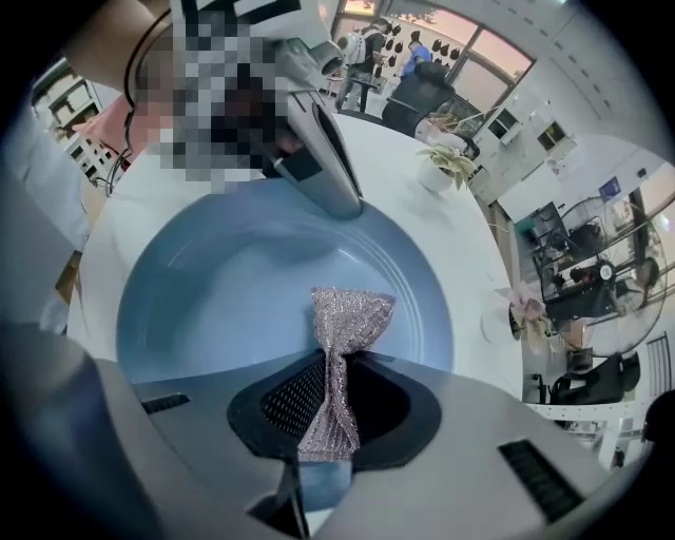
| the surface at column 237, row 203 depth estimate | 4.3 in |
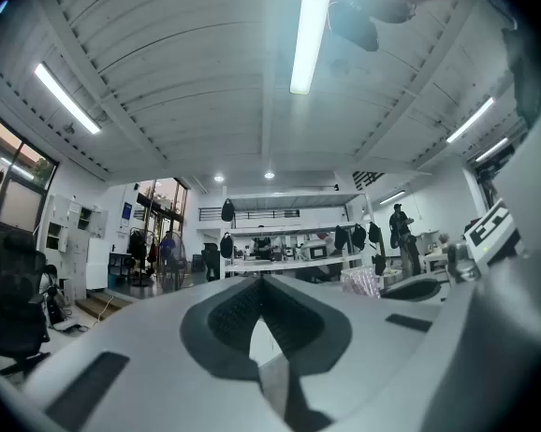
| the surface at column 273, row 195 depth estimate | 67.2 in |
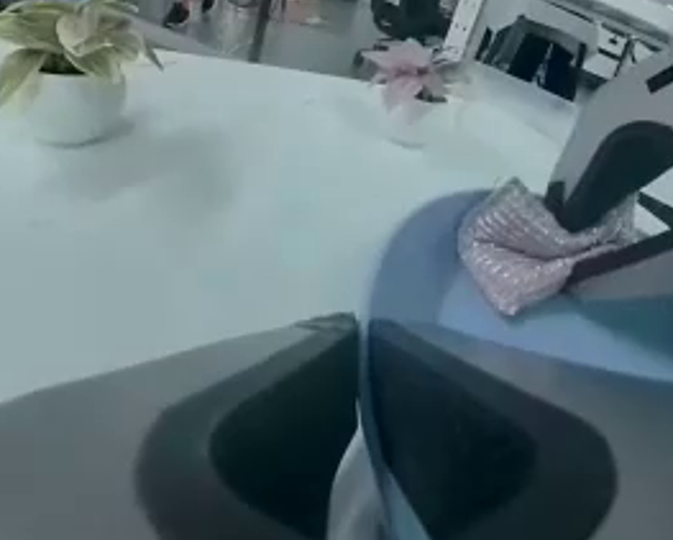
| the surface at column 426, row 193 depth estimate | 9.9 in |
